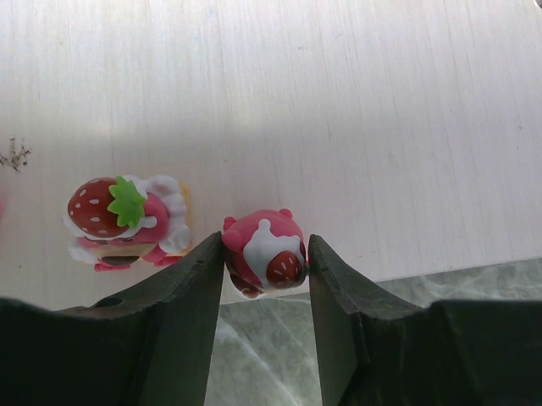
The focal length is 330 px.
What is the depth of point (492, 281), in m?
0.271
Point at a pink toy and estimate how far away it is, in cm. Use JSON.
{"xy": [264, 240], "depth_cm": 12.8}
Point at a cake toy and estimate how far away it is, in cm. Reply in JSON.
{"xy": [123, 220], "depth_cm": 11.3}
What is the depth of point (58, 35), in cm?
18.6
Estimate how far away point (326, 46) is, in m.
0.207
